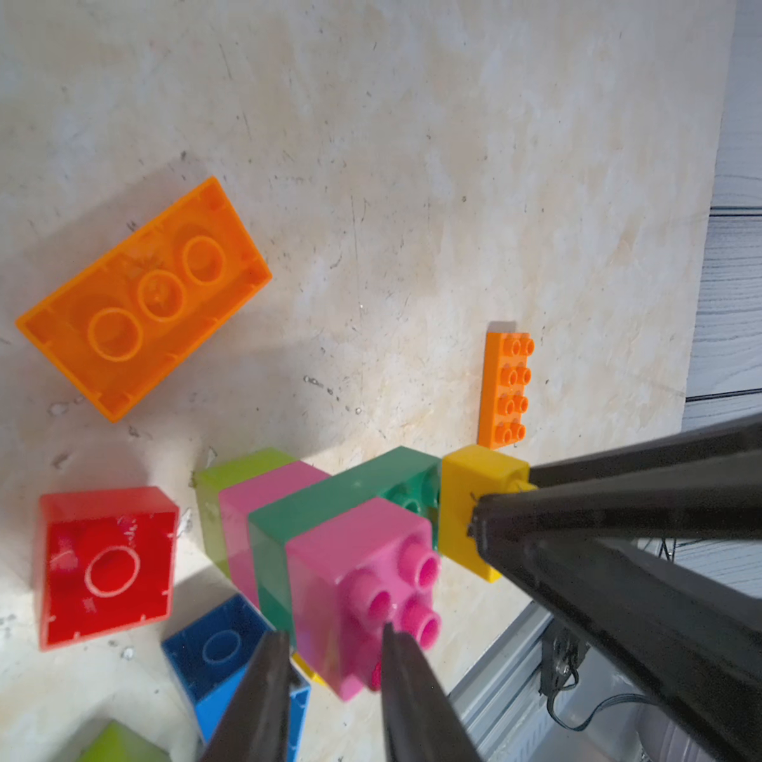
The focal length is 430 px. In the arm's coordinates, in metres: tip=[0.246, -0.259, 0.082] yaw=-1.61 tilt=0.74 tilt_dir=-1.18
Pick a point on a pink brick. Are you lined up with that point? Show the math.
Pink brick: at (362, 562)
Going straight down, the gripper lands at: (325, 645)
Gap right in the picture ≈ 0.005 m
Gap up in the picture ≈ 0.020 m
Picture right, in the arm's axes = (cos(yaw), sin(yaw)) = (cos(-1.61), sin(-1.61)) = (-0.039, -0.999)
Picture up, in the arm's axes = (-sin(yaw), cos(yaw)) = (0.999, -0.039)
Move = gap right * picture right + gap up * picture up = 0.005 * (-0.039, -0.999) + 0.020 * (0.999, -0.039) = (0.020, -0.006) m
Goal = tip + move = (0.246, -0.259) + (0.020, -0.006) = (0.266, -0.265) m
Length of the move = sqrt(0.020^2 + (-0.006)^2) = 0.021 m
Lined up (within 0.02 m)? 0.021 >= 0.02, so no
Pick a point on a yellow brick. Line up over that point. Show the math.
Yellow brick: at (481, 472)
Going straight down, the gripper lands at: (325, 645)
Gap right in the picture ≈ 0.049 m
Gap up in the picture ≈ 0.029 m
Picture right, in the arm's axes = (cos(yaw), sin(yaw)) = (cos(-1.61), sin(-1.61)) = (-0.039, -0.999)
Picture up, in the arm's axes = (-sin(yaw), cos(yaw)) = (0.999, -0.039)
Move = gap right * picture right + gap up * picture up = 0.049 * (-0.039, -0.999) + 0.029 * (0.999, -0.039) = (0.027, -0.050) m
Goal = tip + move = (0.246, -0.259) + (0.027, -0.050) = (0.273, -0.309) m
Length of the move = sqrt(0.027^2 + (-0.050)^2) = 0.057 m
Lined up before moving (within 0.02 m)? 0.057 >= 0.02, so no
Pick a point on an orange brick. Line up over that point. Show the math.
Orange brick: at (126, 321)
Going straight down, the gripper lands at: (325, 645)
Gap right in the picture ≈ -0.021 m
Gap up in the picture ≈ 0.067 m
Picture right, in the arm's axes = (cos(yaw), sin(yaw)) = (cos(-1.61), sin(-1.61)) = (-0.039, -0.999)
Picture up, in the arm's axes = (-sin(yaw), cos(yaw)) = (0.999, -0.039)
Move = gap right * picture right + gap up * picture up = -0.021 * (-0.039, -0.999) + 0.067 * (0.999, -0.039) = (0.068, 0.018) m
Goal = tip + move = (0.246, -0.259) + (0.068, 0.018) = (0.314, -0.241) m
Length of the move = sqrt(0.068^2 + 0.018^2) = 0.070 m
Lined up before moving (within 0.02 m)? 0.070 >= 0.02, so no
